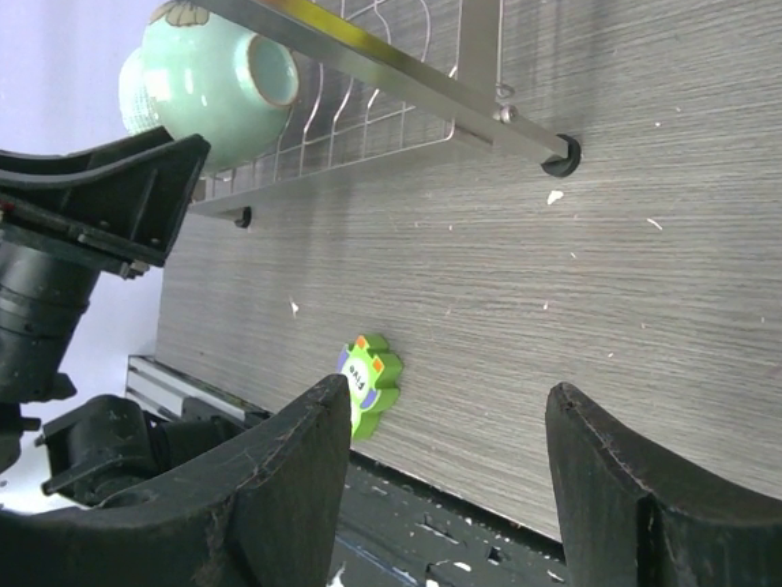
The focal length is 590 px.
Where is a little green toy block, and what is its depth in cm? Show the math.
Location: (367, 365)
Edge pixels: (363, 335), (380, 416)
Size in pixels = √((380 − 363)² + (416 − 335)²) = 83 px
Real size ≈ 5.9 cm
Depth = focal length × real size ÷ size in pixels = 590 × 5.9 ÷ 83 = 41.9 cm
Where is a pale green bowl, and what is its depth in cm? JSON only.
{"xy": [218, 74], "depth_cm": 38.8}
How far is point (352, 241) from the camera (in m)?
0.467
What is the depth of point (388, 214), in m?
0.437
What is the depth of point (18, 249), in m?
0.347
